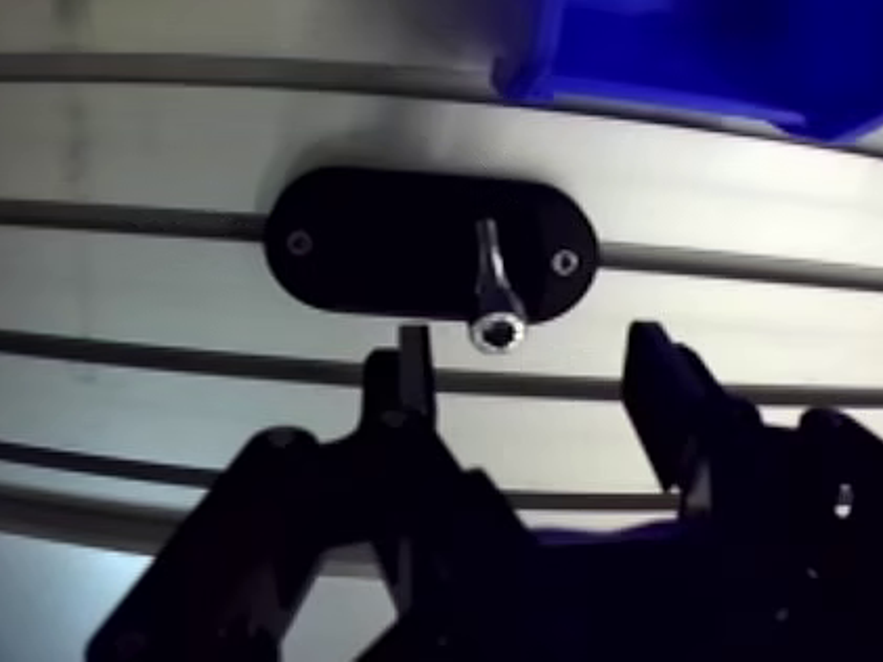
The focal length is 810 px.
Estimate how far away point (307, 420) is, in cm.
28.1
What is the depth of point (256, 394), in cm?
27.8
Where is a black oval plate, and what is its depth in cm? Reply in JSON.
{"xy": [345, 241], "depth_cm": 24.4}
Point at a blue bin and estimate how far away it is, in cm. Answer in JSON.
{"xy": [701, 82], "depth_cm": 20.8}
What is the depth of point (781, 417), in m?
0.281
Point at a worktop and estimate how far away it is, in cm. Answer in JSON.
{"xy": [28, 147], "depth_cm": 24.5}
